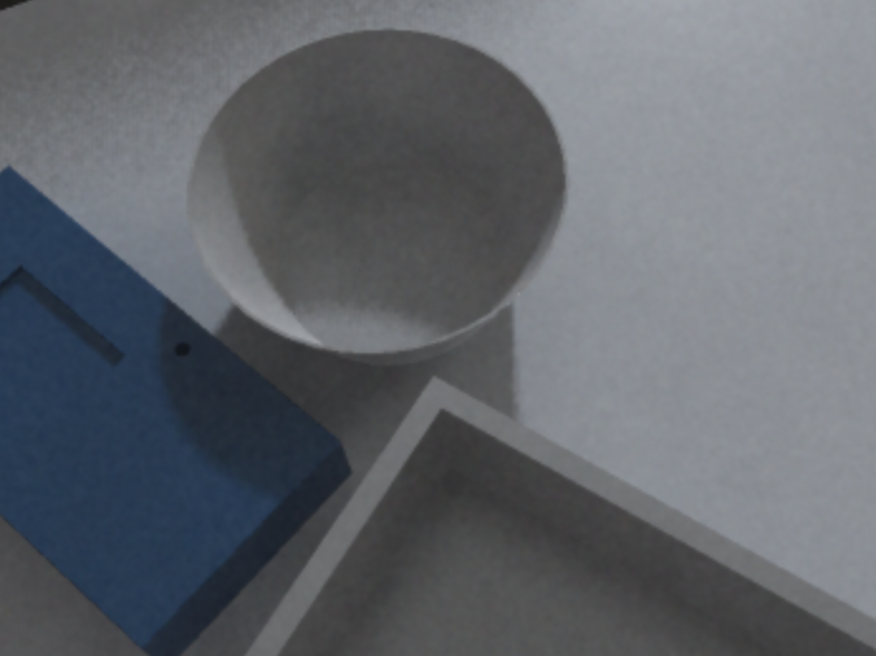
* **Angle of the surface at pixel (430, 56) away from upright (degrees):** 19
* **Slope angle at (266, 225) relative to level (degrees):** 69
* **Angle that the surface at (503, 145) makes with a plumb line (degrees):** 20
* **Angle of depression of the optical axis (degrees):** 65
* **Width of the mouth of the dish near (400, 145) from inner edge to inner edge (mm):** 127
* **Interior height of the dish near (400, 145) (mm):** 56
